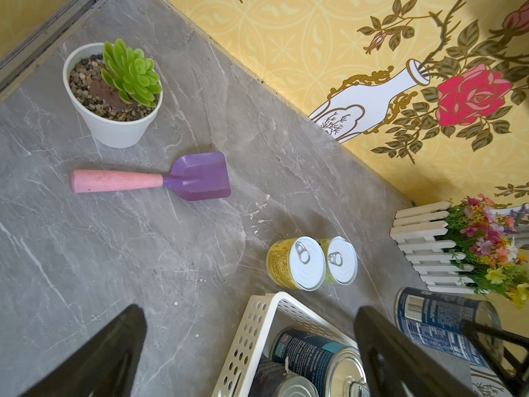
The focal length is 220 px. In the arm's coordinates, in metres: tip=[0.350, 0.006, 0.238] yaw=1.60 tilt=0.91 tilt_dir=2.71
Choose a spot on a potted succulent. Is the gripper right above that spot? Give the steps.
Potted succulent: at (114, 96)
Where the gripper would land: (157, 286)
Gap right in the picture ≈ -0.080 m
Gap up in the picture ≈ 0.185 m
Picture right, in the arm's axes = (cos(yaw), sin(yaw)) = (cos(1.60), sin(1.60)) = (-0.029, 1.000)
Picture up, in the arm's axes = (-sin(yaw), cos(yaw)) = (-1.000, -0.029)
Move = gap right × picture right + gap up × picture up = -0.080 × (-0.029, 1.000) + 0.185 × (-1.000, -0.029) = (-0.183, -0.085) m
Target = tip + move = (0.350, 0.006) + (-0.183, -0.085) = (0.167, -0.079) m
Length of the move = √((-0.183)² + (-0.085)²) = 0.202 m
Lined up (within 0.02 m)? 0.202 ≥ 0.02, so no
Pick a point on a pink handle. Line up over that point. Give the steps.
Pink handle: at (119, 181)
Where the gripper would land: (157, 286)
Gap right in the picture ≈ -0.063 m
Gap up in the picture ≈ 0.117 m
Picture right, in the arm's axes = (cos(yaw), sin(yaw)) = (cos(1.60), sin(1.60)) = (-0.029, 1.000)
Picture up, in the arm's axes = (-sin(yaw), cos(yaw)) = (-1.000, -0.029)
Move = gap right × picture right + gap up × picture up = -0.063 × (-0.029, 1.000) + 0.117 × (-1.000, -0.029) = (-0.115, -0.066) m
Target = tip + move = (0.350, 0.006) + (-0.115, -0.066) = (0.235, -0.060) m
Length of the move = √((-0.115)² + (-0.066)²) = 0.133 m
Already lined up (within 0.02 m)? 0.133 ≥ 0.02, so no
